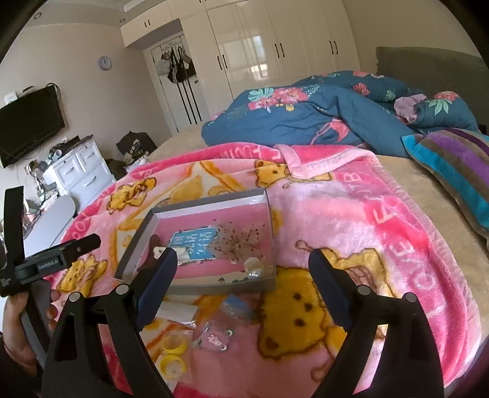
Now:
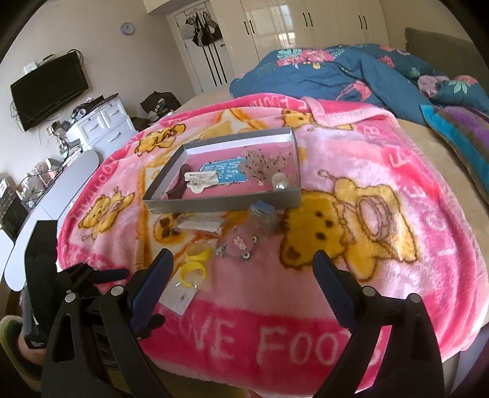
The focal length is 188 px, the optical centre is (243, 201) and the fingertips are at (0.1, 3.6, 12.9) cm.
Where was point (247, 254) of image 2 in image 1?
[224, 347]
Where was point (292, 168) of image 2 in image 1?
[267, 245]
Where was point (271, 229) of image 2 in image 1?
[247, 320]
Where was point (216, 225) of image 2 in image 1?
[189, 316]
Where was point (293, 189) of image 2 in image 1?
[267, 278]
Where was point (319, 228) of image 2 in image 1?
[298, 313]
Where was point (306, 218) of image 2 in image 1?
[283, 303]
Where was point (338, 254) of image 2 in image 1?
[318, 340]
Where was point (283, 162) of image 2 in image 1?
[256, 237]
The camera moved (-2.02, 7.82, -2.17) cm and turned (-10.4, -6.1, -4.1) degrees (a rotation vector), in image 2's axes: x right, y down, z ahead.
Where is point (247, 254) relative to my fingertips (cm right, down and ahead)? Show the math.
In image 1: (224, 347)
Lens distortion: too large to triangulate
Estimated depth ≈ 24.2 cm
Right of the camera ≈ 0.6 cm
Down from the camera ≈ 7.0 cm
Offset = (right, down, depth) - fingertips = (0.6, 7.0, 24.2) - (0.1, 3.6, 12.9) = (0.5, 3.4, 11.3) cm
Would closing now pinch that exact spot? no
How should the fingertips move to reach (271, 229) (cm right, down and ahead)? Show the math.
In image 1: (247, 320)
Lens distortion: too large to triangulate
Estimated depth ≈ 25.6 cm
Right of the camera = (x - centre x) × depth / focal length = (271 - 243) × 25.6 / 188 = 3.8 cm
Down from the camera = (y - centre y) × depth / focal length = (229 - 201) × 25.6 / 188 = 3.8 cm
Offset = (right, down, depth) - fingertips = (3.8, 3.8, 25.6) - (0.1, 3.6, 12.9) = (3.7, 0.2, 12.7) cm
Would closing now pinch that exact spot? no
